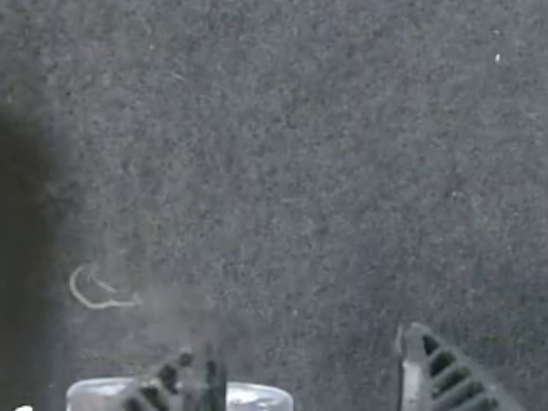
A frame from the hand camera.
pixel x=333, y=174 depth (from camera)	18 cm
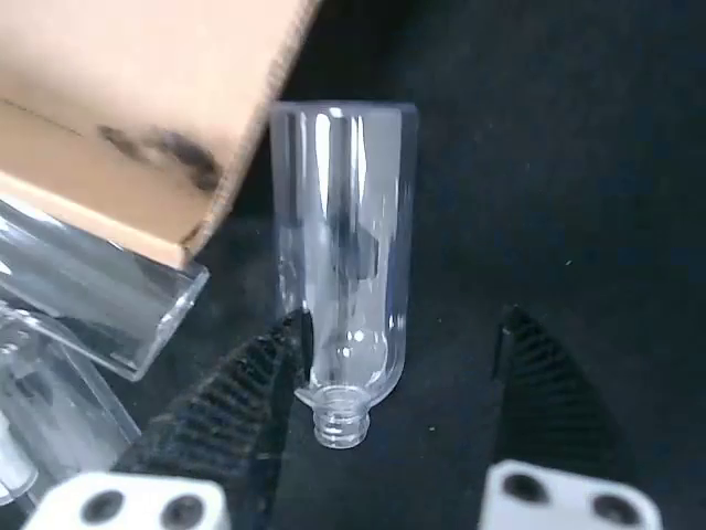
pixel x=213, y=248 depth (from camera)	17 cm
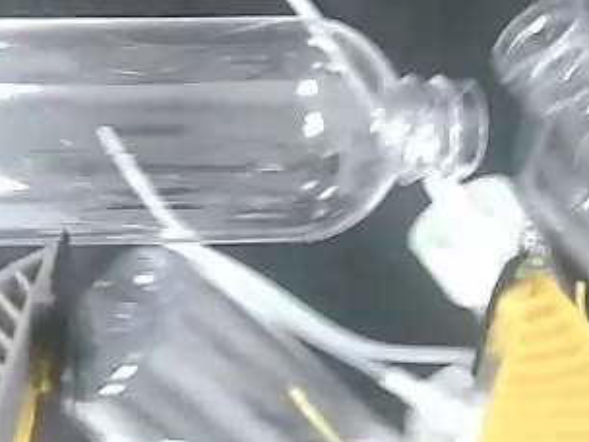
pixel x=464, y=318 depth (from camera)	22 cm
